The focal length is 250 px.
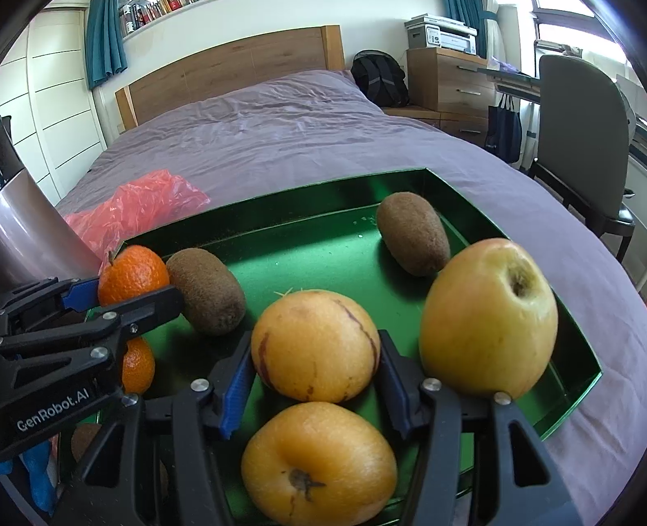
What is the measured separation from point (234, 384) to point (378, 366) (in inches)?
2.29

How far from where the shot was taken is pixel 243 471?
0.062 meters

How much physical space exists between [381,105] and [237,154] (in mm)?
1227

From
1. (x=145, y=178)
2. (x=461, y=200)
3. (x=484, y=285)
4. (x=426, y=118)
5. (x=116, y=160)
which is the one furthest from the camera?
(x=426, y=118)

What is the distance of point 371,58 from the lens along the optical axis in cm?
116.5

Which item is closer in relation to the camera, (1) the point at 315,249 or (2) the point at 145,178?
(1) the point at 315,249

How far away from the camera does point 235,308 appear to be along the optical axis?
0.429 feet

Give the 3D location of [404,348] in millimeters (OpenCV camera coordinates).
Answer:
(42, 44, 121)

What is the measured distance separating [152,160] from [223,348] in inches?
27.66

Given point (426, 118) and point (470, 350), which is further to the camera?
point (426, 118)

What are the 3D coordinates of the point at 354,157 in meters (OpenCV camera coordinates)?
(0.041, -0.137, 0.305)

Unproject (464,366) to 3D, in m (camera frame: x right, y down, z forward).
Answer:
(0.051, 0.036, 0.074)

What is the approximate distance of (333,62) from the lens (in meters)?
1.189

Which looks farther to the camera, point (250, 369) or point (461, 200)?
point (461, 200)

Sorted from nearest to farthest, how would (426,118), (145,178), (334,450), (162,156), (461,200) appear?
1. (334,450)
2. (461,200)
3. (145,178)
4. (162,156)
5. (426,118)

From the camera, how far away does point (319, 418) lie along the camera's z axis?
0.213ft

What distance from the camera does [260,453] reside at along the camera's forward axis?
0.201 ft

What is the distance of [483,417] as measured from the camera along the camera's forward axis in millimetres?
58

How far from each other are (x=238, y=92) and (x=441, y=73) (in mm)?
1114

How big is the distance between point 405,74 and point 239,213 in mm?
1770

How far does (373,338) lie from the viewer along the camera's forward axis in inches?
3.71

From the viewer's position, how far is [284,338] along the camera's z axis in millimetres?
85

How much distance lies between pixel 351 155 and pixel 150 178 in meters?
0.256
